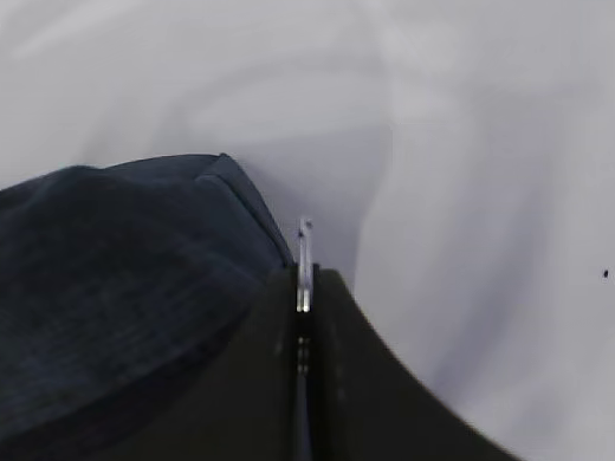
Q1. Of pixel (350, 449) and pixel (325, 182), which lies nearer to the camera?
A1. pixel (350, 449)

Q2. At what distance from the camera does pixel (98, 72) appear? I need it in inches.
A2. 12.1

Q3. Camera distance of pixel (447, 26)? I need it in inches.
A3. 11.9

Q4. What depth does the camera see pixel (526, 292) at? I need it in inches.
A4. 11.7

